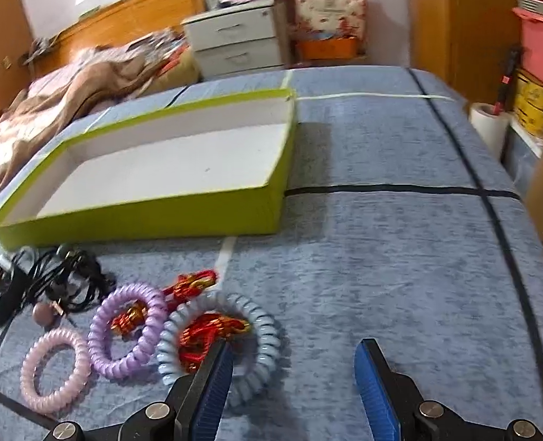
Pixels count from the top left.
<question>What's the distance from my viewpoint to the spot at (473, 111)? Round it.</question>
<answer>The depth is 86 centimeters.</answer>
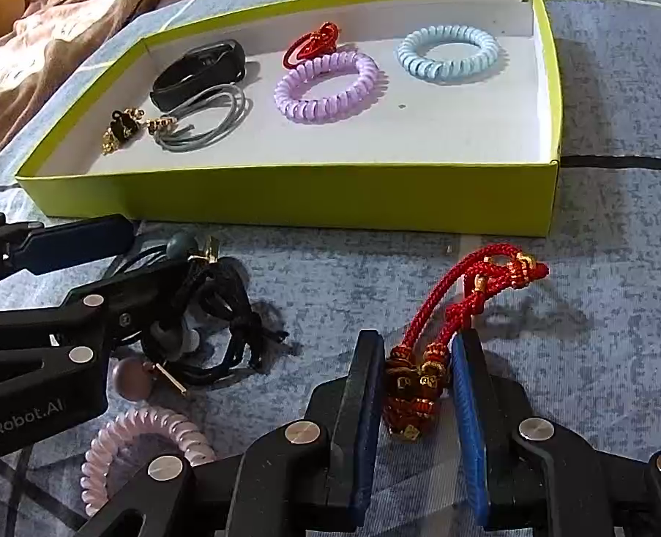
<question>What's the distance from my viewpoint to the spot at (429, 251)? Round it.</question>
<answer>The depth is 15 centimeters.</answer>
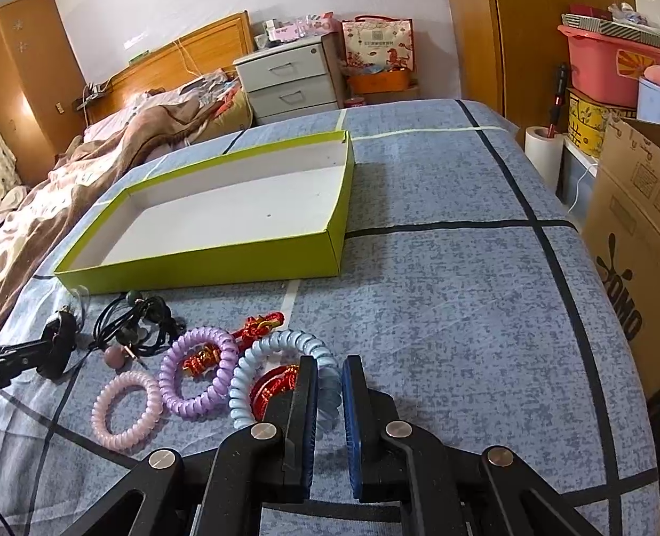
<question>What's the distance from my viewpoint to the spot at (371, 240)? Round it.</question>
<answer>The depth is 21 centimeters.</answer>
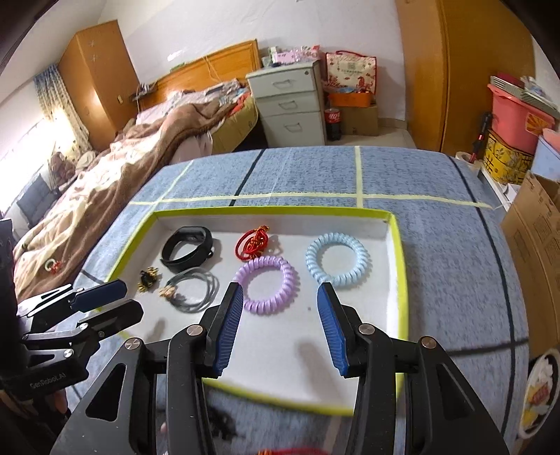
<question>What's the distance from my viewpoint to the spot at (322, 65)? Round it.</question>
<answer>The depth is 110 centimeters.</answer>
